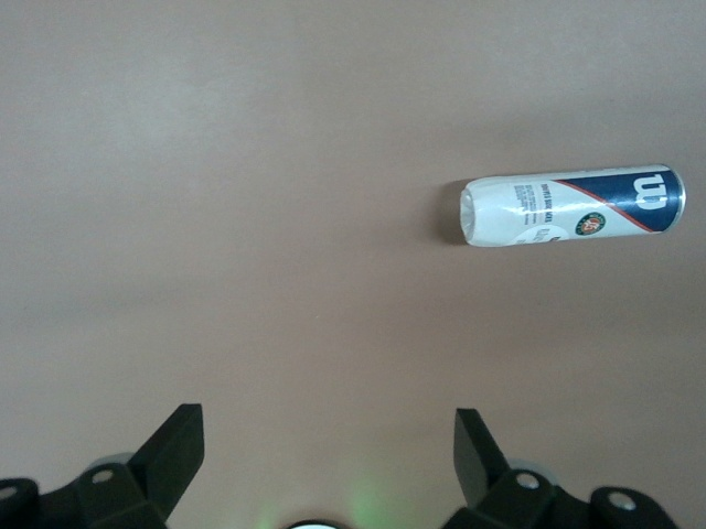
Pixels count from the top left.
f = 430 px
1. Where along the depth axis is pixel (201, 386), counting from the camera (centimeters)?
56.6 centimeters.
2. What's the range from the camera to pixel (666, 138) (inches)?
18.9 inches.
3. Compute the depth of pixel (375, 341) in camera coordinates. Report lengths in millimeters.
553 millimeters.
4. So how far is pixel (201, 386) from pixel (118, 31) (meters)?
0.420 meters.
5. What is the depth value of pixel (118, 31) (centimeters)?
42.3 centimeters.
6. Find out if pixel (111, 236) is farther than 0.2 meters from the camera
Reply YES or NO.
YES.
